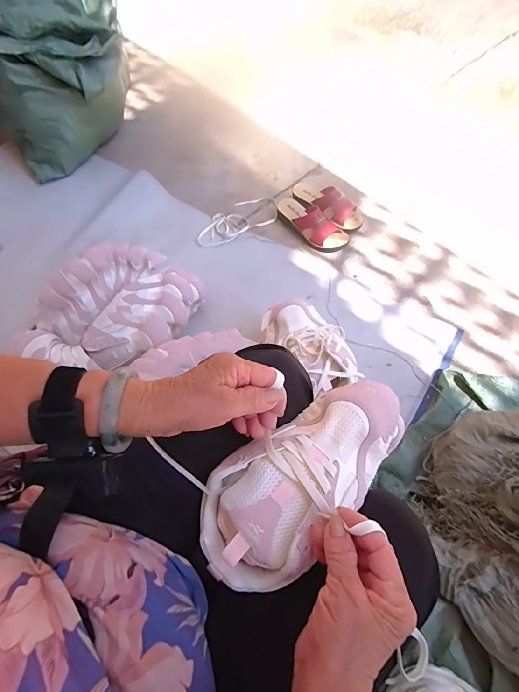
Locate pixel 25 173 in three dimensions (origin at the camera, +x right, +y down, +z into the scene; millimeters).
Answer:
(-731, -537, 1119)

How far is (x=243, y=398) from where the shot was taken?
28.3 cm

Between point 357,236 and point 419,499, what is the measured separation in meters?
0.67

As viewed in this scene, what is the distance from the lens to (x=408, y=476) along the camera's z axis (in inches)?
28.10

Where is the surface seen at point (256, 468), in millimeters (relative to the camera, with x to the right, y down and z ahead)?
(-3, 112, 329)

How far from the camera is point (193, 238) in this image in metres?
1.01

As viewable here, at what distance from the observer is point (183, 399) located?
27.0 centimetres

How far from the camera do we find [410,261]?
0.96 meters

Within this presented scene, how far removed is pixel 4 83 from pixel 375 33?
4.483ft

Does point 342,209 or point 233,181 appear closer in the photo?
point 342,209

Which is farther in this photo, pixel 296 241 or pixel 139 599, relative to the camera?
pixel 296 241

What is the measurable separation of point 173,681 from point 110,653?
49 millimetres

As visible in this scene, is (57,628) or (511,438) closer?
(57,628)

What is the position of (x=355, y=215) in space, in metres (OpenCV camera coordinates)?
(0.270, -0.366, 1.005)

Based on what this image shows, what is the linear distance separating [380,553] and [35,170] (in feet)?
4.39

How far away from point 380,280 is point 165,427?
31.57 inches

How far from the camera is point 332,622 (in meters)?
0.23

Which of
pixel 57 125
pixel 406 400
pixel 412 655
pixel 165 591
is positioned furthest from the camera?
pixel 57 125

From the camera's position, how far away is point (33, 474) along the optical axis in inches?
10.94

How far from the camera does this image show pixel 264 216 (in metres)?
1.04

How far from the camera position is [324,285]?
0.93 metres

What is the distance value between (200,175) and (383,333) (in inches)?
29.62

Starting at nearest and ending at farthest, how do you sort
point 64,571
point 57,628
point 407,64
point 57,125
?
point 57,628
point 64,571
point 57,125
point 407,64
